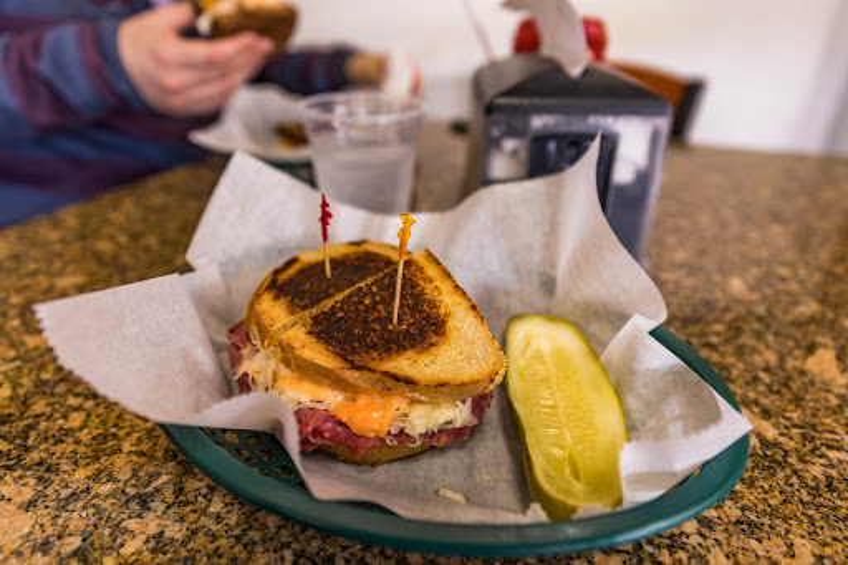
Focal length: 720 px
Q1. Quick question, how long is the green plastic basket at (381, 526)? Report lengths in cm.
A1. Approximately 19.0 centimeters.

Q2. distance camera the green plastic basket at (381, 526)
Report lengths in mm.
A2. 238 millimeters, roughly.

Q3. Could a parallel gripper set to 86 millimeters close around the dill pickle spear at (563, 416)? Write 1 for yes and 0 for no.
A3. 1

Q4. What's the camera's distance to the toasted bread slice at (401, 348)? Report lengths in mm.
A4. It's 322 millimeters away.

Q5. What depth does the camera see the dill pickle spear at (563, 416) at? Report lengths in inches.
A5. Estimated at 12.2 inches.

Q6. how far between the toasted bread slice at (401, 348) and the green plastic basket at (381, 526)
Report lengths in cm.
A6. Estimated: 9.8 centimeters.

